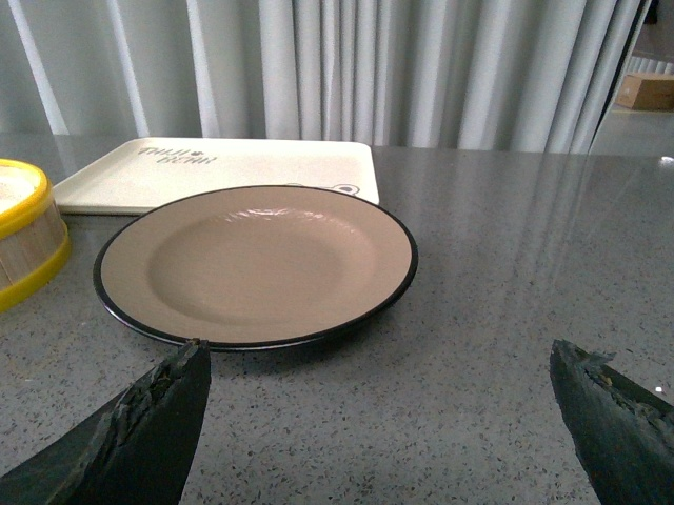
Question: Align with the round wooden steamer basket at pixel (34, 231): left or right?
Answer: left

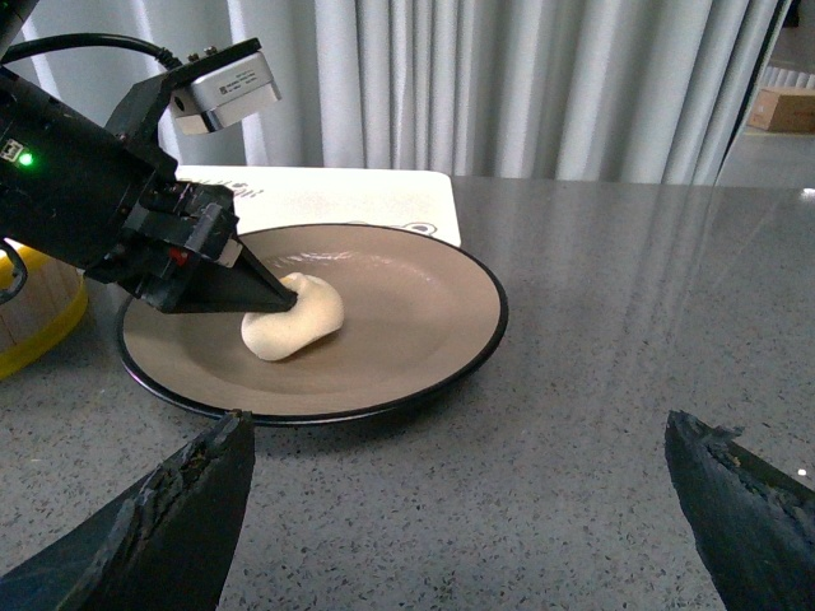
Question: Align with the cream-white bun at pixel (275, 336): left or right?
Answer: left

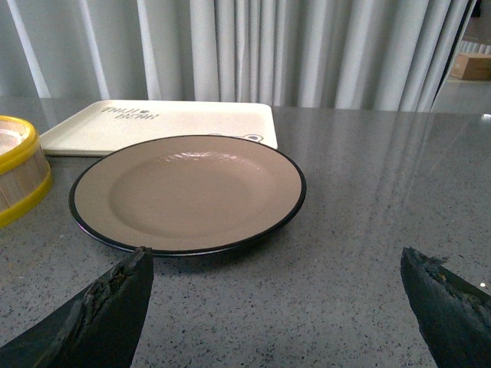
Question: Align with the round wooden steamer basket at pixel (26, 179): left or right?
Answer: left

